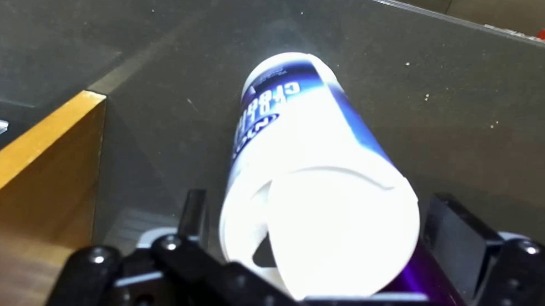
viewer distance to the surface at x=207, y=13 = 0.297 m
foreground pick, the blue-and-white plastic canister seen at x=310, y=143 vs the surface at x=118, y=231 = the blue-and-white plastic canister seen at x=310, y=143
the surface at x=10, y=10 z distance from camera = 0.299 m
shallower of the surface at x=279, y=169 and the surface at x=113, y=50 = the surface at x=279, y=169
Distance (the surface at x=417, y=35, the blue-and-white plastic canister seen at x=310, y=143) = 0.194 m
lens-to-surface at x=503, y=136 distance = 0.335 m
